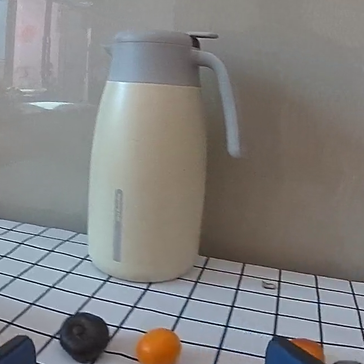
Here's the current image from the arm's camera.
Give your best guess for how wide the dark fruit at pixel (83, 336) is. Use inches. 1.7 in
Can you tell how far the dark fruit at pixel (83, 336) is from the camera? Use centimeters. 33.1 cm
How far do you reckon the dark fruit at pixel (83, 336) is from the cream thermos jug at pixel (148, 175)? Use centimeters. 17.9 cm
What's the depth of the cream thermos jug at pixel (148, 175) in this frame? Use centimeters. 42.3 cm
